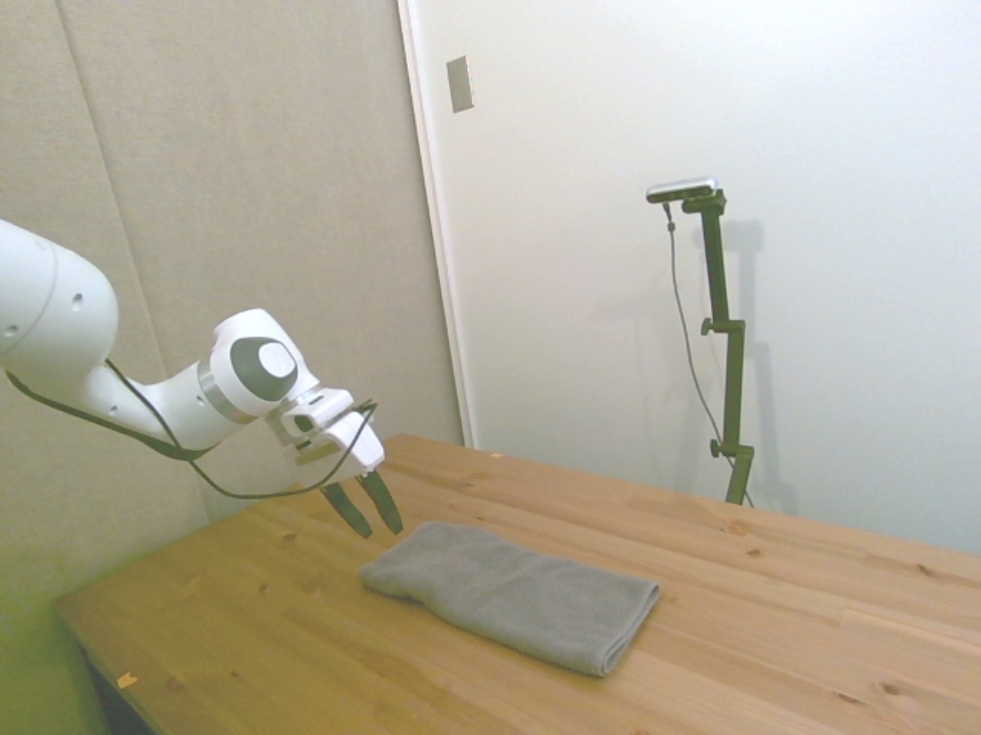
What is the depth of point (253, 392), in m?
0.677
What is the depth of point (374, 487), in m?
0.789
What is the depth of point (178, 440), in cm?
69.5
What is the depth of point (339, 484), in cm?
86.5
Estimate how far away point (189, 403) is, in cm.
68.1
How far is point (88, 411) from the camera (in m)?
0.606
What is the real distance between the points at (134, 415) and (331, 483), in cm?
28.3
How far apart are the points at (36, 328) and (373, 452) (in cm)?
37.7
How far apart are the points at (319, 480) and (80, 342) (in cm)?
39.5
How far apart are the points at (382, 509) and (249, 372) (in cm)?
25.0
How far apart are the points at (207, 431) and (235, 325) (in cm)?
13.4
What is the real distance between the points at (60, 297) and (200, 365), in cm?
21.7
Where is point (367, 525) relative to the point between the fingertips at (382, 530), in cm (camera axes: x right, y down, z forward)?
-2.8, 0.2, 3.1
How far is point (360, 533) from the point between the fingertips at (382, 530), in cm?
4.2
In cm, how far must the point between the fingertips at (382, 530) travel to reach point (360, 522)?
4.4
